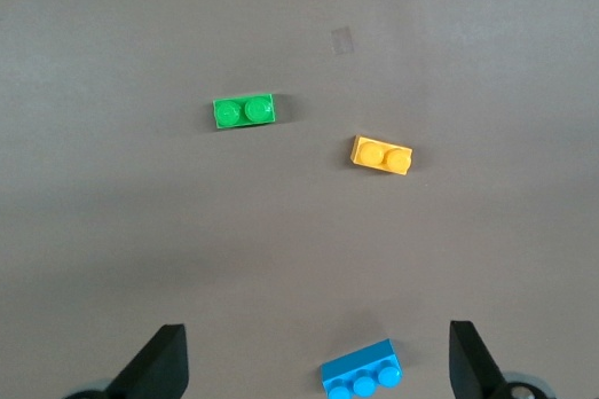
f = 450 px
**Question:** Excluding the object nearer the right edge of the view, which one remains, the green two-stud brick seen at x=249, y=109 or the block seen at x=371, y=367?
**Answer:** The green two-stud brick.

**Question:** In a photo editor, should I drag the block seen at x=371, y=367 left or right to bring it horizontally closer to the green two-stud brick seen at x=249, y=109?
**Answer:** Left.

